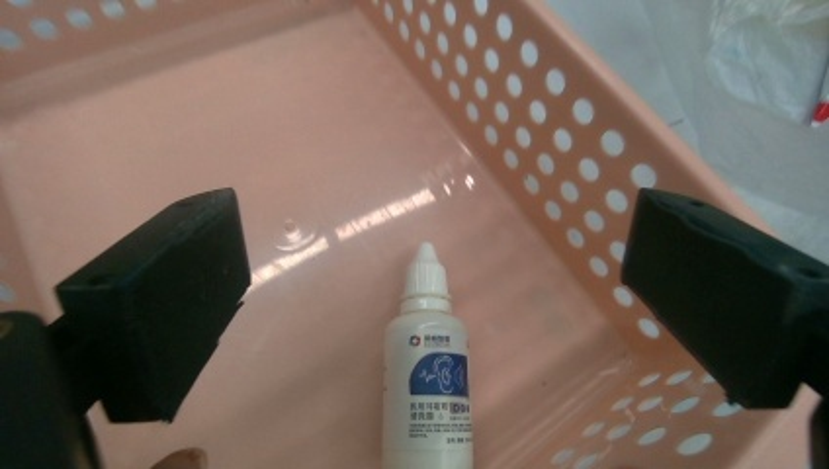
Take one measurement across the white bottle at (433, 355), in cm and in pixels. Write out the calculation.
Actual size ≈ 2.8 cm
Edges: (386, 355), (466, 355)
Size in pixels = 466 − 386 = 80 px
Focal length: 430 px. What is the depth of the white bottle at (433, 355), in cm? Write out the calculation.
Distance from the camera = focal length × actual size ÷ size in pixels = 430 × 2.8 ÷ 80 = 15.1 cm
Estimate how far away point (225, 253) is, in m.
0.082
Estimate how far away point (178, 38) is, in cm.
22.4
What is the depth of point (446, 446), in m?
0.134
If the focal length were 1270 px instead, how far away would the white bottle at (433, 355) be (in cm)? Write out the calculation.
Distance from the camera = focal length × actual size ÷ size in pixels = 1270 × 2.8 ÷ 80 = 44.5 cm
